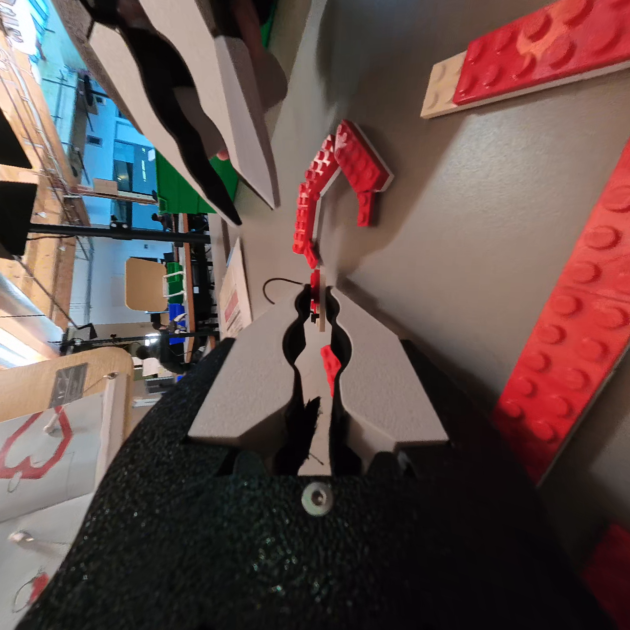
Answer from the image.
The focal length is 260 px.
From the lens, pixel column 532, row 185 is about 0.077 m away.
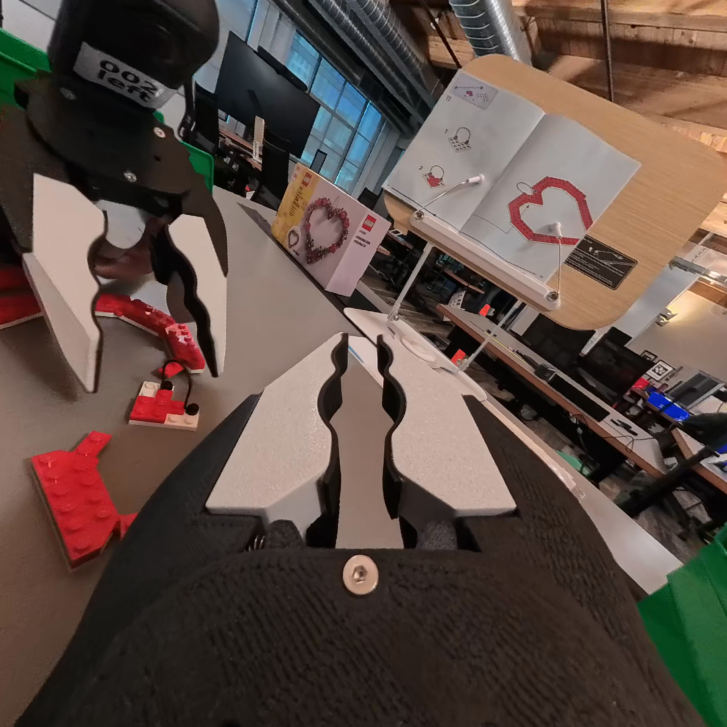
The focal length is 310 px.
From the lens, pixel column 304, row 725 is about 0.037 m away.
